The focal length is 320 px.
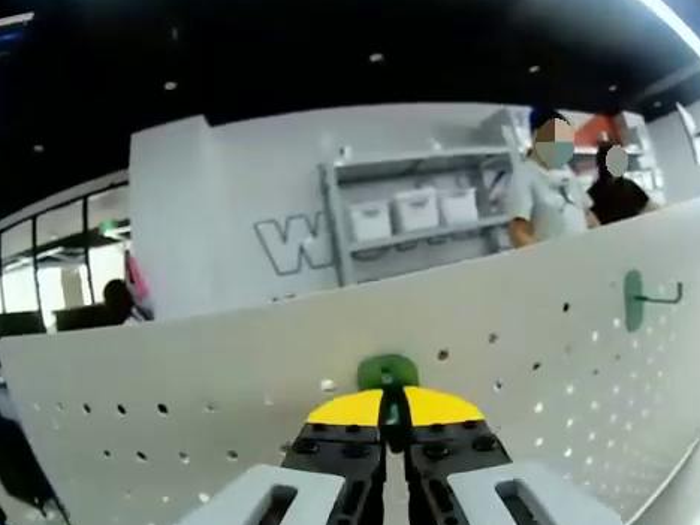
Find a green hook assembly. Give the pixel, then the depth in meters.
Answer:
(388, 373), 0.118 meters

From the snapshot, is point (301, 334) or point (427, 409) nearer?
point (427, 409)

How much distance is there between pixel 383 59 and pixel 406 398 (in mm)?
2603

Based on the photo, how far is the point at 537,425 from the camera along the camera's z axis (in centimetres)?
13.8

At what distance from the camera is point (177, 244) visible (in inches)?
90.40

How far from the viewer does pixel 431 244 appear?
263.9cm

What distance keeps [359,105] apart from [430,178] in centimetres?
93.8

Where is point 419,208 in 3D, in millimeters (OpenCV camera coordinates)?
(459, -356, 2052)

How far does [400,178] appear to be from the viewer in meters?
2.596

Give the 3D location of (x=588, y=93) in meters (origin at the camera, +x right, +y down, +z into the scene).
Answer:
(2.736, -1.955, 2.529)

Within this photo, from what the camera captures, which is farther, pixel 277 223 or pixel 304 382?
pixel 277 223

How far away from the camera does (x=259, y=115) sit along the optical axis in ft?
8.422

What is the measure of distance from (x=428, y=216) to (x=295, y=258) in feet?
3.698

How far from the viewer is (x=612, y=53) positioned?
1.827 metres

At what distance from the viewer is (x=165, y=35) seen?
1.435m

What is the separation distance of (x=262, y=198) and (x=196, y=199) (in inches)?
22.12

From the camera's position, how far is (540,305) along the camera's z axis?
139mm

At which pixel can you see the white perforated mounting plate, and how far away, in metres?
(531,353), 0.138 metres

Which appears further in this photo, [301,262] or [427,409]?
[301,262]
